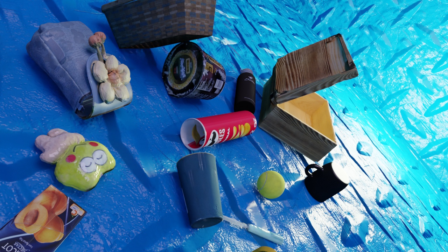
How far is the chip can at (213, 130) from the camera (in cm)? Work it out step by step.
Opposite edges: (180, 136), (256, 125)
True size across the line of sight ≈ 18.4 cm
Apparent size = √((256 − 180)² + (136 − 125)²) = 77 px
Focal length ≈ 320 px
Distance = focal length × true size / apparent size = 320 × 18.4 / 77 = 76.5 cm
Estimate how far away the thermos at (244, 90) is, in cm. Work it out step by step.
Opposite edges: (248, 68), (244, 110)
True size across the line of sight ≈ 13.0 cm
Apparent size = √((248 − 244)² + (110 − 68)²) = 42 px
Distance = focal length × true size / apparent size = 320 × 13.0 / 42 = 99.0 cm
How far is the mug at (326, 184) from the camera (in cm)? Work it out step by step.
Opposite edges: (304, 182), (349, 182)
True size across the line of sight ≈ 12.8 cm
Apparent size = 349 − 304 = 45 px
Distance = focal length × true size / apparent size = 320 × 12.8 / 45 = 91.0 cm
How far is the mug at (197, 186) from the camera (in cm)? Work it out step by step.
Opposite edges: (194, 153), (209, 226)
True size across the line of sight ≈ 13.9 cm
Apparent size = √((209 − 194)² + (226 − 153)²) = 75 px
Distance = focal length × true size / apparent size = 320 × 13.9 / 75 = 59.3 cm
